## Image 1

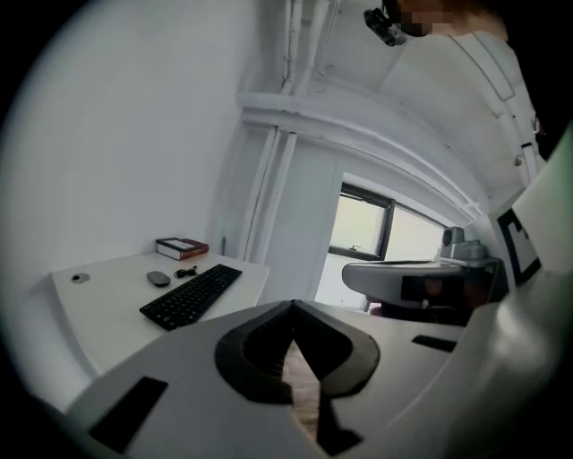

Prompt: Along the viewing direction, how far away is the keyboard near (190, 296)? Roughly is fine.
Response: approx. 31 cm

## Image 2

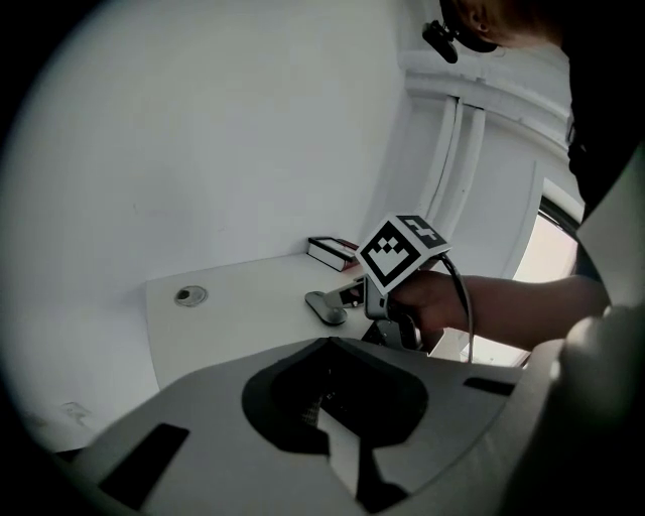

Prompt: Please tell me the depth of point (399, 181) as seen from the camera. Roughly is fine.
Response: approx. 104 cm

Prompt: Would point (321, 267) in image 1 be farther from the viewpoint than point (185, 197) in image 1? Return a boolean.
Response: true

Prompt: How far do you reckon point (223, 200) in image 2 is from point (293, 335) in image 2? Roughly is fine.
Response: approx. 32 cm

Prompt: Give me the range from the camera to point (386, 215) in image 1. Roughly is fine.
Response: approx. 167 cm

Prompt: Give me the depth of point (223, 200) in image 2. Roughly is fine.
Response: approx. 29 cm

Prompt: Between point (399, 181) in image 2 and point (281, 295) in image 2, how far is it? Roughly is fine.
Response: approx. 121 cm

